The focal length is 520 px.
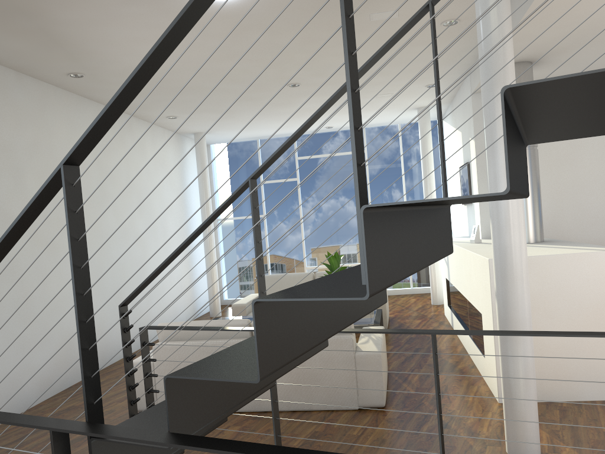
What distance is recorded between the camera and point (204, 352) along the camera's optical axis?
10.7ft

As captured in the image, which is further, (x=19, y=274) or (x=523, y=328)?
(x=19, y=274)

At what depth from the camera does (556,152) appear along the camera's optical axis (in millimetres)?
4607

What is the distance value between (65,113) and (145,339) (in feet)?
8.84

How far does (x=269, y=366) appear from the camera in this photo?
1092mm

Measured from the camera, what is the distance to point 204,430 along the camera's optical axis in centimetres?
167

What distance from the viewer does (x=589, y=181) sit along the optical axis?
4.51 m

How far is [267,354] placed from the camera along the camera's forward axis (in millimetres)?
1088

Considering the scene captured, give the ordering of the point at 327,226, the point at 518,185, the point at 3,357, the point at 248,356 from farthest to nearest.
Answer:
the point at 327,226 → the point at 3,357 → the point at 248,356 → the point at 518,185

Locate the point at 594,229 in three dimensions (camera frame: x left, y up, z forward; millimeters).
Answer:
(-2523, 95, 4523)

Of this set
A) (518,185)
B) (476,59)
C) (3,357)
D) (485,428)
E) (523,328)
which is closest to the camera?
(518,185)

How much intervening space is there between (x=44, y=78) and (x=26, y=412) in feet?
8.07

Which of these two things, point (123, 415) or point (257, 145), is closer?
point (123, 415)

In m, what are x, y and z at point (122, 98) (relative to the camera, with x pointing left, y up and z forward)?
(0.41, 0.32, 1.18)

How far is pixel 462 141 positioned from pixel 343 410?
3.51m

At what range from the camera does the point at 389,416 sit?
9.79 feet

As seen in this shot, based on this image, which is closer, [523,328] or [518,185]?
[518,185]

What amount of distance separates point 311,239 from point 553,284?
16.0 ft

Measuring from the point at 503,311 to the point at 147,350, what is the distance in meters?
1.67

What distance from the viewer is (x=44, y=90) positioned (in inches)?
162

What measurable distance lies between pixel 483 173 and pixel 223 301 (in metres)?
4.42

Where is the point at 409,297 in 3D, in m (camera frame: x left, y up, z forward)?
(-1.47, -0.77, 7.17)

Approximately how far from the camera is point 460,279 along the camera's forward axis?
4.27m
